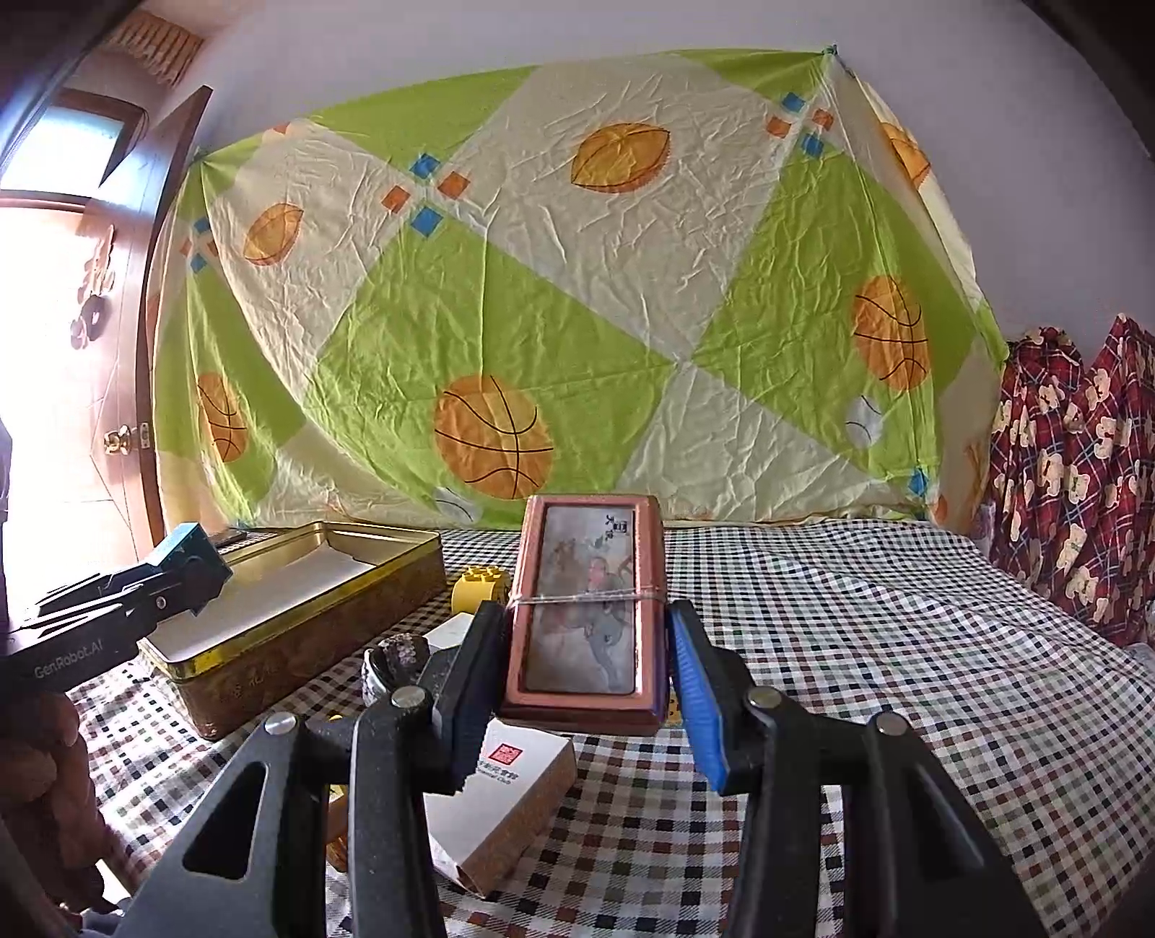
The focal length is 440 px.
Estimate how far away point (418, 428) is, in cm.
54.9
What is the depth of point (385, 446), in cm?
56.6
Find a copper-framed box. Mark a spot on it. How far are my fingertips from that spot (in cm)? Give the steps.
Where the fingertips would meet: pixel (586, 618), depth ≈ 12.9 cm
Copper-framed box: pixel (635, 711), depth ≈ 9.2 cm
Ahead = object depth − fingertip depth = 9.2 − 12.9 = -3.7 cm
Right of the fingertips ≈ 1.1 cm
Down from the fingertips ≈ 1.2 cm
Total distance = √(ahead² + right² + down²) = √((-3.7)² + 1.1² + 1.2²) = 4.0 cm
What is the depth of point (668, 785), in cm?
16.5
